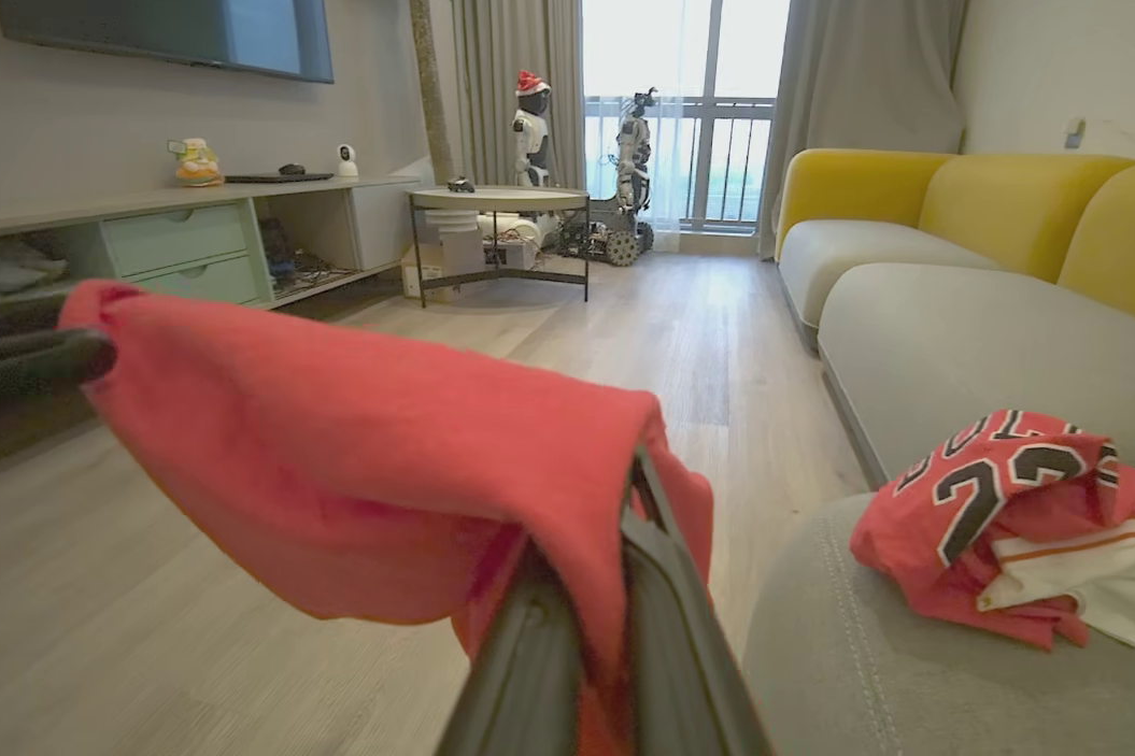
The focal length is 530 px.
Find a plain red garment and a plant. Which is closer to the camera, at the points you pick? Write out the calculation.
Plain red garment: pixel (1026, 478), depth ~ 28.7 cm
Plant: pixel (419, 33), depth ~ 273.3 cm
Comparison: 28.7 < 273.3
Closer to the camera: plain red garment
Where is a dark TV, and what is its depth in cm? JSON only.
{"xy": [242, 26], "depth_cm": 189.9}
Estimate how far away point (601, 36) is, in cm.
348.3
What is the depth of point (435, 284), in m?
2.275
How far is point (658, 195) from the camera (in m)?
3.668
